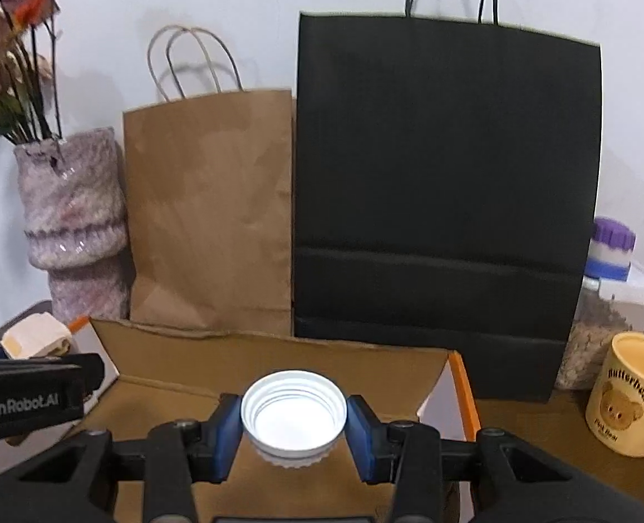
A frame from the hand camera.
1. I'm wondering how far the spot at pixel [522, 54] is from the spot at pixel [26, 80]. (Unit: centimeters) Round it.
Just about 49 centimeters.
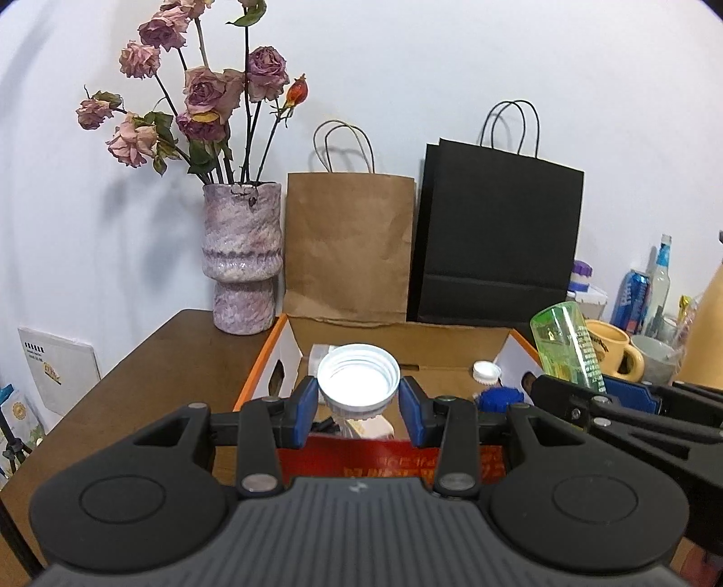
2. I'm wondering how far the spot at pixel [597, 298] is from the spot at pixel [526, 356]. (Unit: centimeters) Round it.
Just about 23 centimeters.
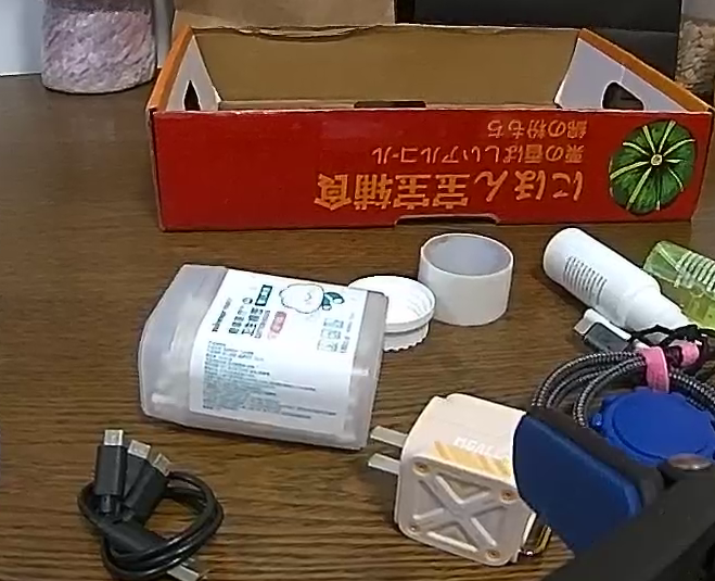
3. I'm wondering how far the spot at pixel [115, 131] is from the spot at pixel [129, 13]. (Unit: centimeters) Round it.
Just about 14 centimeters.
